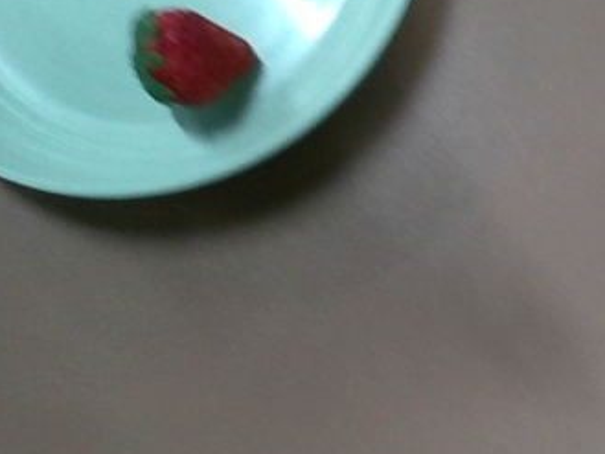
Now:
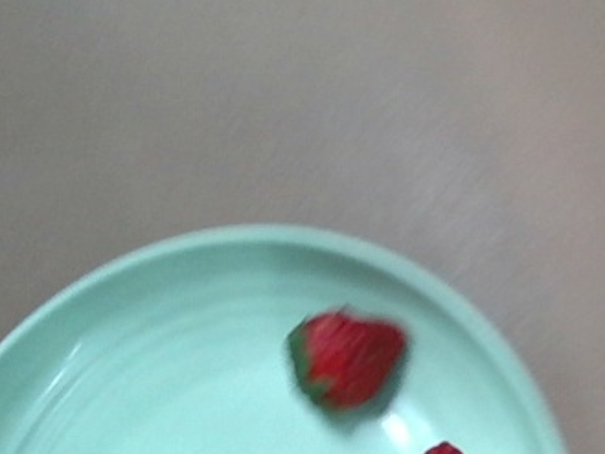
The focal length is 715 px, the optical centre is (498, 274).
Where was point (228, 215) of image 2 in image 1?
out of view
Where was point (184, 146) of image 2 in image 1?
out of view
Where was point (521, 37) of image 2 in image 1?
out of view
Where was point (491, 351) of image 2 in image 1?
out of view
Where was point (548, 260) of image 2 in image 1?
out of view
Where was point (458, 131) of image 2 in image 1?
out of view
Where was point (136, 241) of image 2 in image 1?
out of view
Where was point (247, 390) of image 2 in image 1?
out of view
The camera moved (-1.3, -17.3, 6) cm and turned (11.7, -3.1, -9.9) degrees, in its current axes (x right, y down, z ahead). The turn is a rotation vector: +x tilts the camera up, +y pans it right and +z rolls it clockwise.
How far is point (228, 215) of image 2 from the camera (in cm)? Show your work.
In image 1: out of view, so can't triangulate
Depth by eye ≈ 25.4 cm
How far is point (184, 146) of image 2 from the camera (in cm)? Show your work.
In image 1: out of view, so can't triangulate
Depth by eye ≈ 26.3 cm
